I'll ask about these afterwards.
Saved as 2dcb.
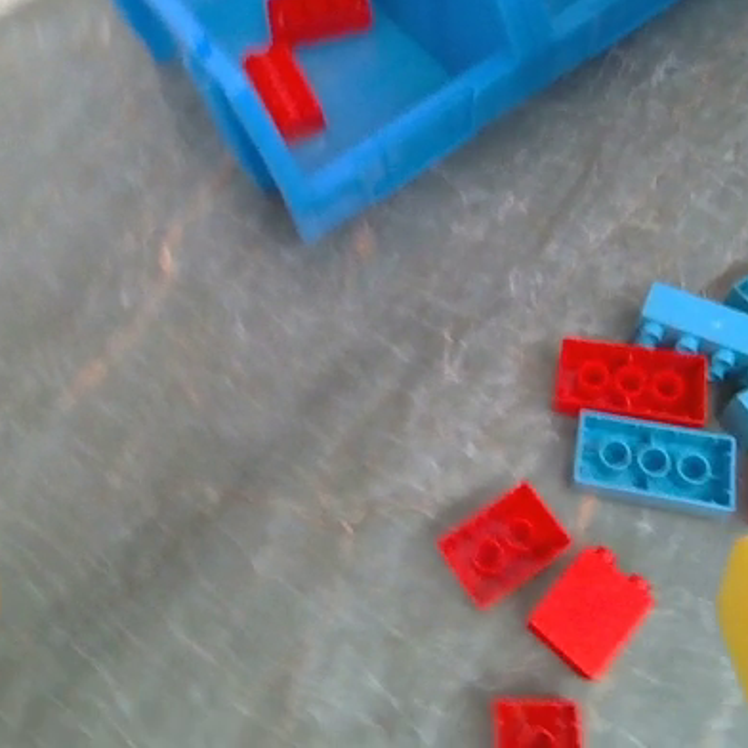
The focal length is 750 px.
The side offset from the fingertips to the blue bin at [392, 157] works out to 2 cm right.
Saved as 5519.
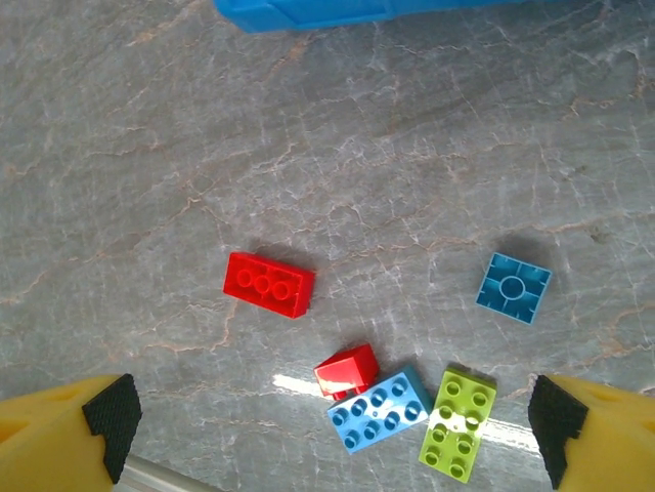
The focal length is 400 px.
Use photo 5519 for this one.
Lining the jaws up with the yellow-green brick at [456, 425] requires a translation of 8 cm right and 14 cm down.
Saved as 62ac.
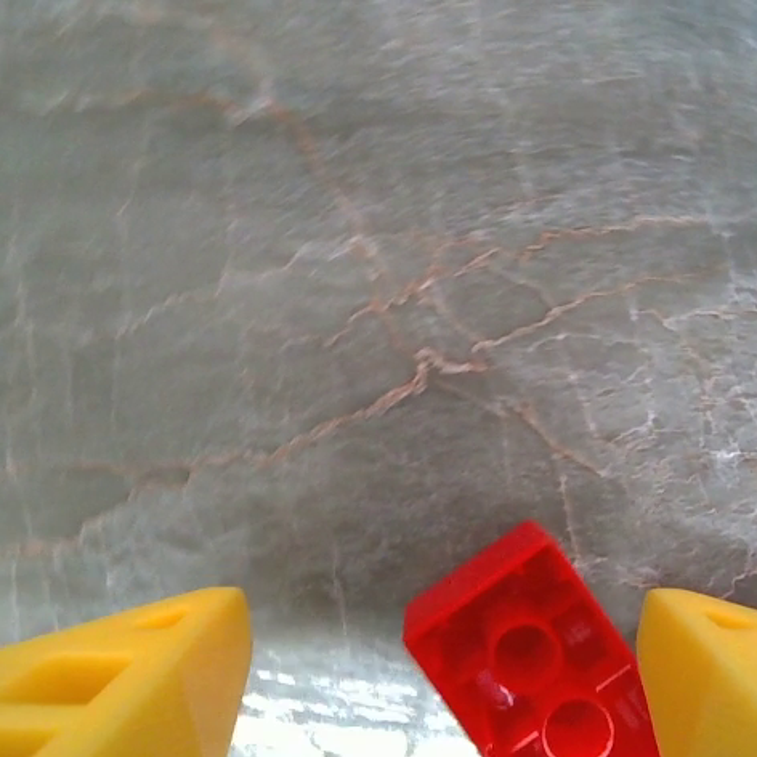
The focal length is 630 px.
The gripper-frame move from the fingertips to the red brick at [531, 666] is 2 cm right, 2 cm down and 1 cm forward.
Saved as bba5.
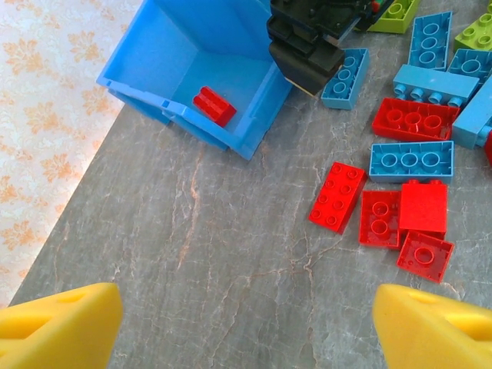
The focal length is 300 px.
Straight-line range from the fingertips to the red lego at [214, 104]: 35 cm.
